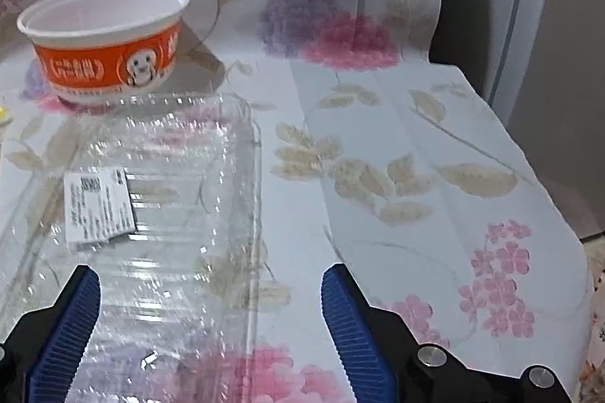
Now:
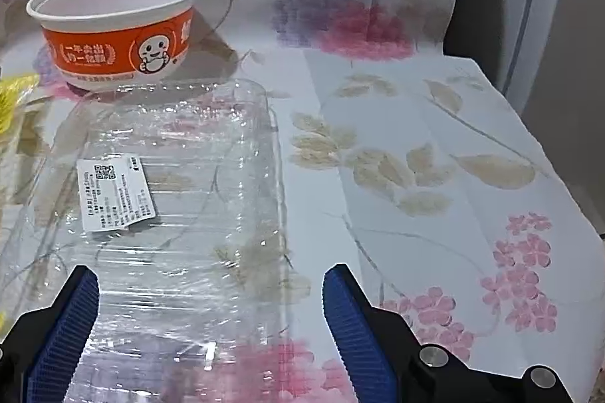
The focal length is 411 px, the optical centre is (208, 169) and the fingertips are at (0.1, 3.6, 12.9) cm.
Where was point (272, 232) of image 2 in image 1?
[246, 247]
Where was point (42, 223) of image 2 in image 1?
[29, 233]
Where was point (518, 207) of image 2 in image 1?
[498, 215]
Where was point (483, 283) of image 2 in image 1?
[460, 291]
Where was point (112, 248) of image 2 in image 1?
[94, 258]
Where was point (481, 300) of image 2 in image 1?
[458, 307]
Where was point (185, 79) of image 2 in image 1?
[172, 92]
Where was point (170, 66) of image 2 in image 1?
[158, 80]
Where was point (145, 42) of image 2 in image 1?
[132, 56]
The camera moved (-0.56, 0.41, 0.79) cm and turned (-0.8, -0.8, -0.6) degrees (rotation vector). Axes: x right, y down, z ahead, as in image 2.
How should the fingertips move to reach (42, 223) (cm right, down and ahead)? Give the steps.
Match in image 1: (29, 233)
Lens distortion: too large to triangulate
Estimated depth ≈ 22.2 cm
Right of the camera ≈ -9.6 cm
Down from the camera ≈ 3.1 cm
Offset = (right, down, depth) − fingertips = (-9.6, 3.1, 22.2) − (0.1, 3.6, 12.9) = (-9.7, -0.5, 9.3) cm
Is that point where the fingertips would close? no
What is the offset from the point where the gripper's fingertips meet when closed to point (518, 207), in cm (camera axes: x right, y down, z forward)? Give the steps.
Match in image 1: (498, 215)
Lens distortion: too large to triangulate
Estimated depth ≈ 18.2 cm
Right of the camera ≈ 17.5 cm
Down from the camera ≈ 2.1 cm
Offset = (right, down, depth) − fingertips = (17.5, 2.1, 18.2) − (0.1, 3.6, 12.9) = (17.4, -1.5, 5.3) cm
Is that point where the fingertips would close? no
